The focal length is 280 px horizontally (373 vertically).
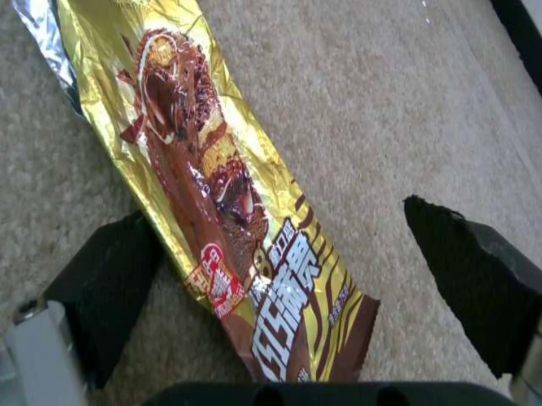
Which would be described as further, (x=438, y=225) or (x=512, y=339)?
(x=438, y=225)

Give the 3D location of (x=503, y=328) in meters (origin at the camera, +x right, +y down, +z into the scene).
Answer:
(0.065, 0.026, 0.077)

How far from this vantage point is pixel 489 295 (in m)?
0.081

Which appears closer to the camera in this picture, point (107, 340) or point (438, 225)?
point (107, 340)

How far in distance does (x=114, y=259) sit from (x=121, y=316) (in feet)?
0.044

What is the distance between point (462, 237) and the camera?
91 mm

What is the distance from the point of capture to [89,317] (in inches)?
2.69

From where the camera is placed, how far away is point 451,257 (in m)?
0.094

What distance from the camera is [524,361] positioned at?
2.82 inches

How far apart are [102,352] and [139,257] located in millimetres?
24

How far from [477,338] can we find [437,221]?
0.033 meters

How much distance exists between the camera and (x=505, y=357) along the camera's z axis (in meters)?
0.076

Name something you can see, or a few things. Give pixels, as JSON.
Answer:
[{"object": "snack bar wrapper", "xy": [226, 192]}]

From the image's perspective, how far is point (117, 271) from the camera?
0.079m

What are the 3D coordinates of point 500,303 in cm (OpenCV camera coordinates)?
(6.5, 2.1, 7.7)

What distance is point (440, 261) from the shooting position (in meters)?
0.101
